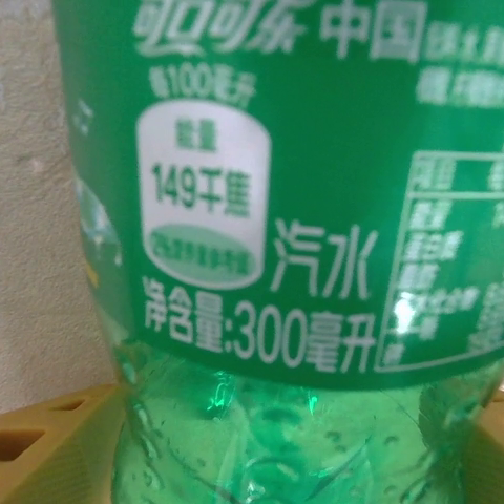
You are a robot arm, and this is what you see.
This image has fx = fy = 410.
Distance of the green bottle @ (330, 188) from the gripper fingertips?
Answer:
about 6.3 cm
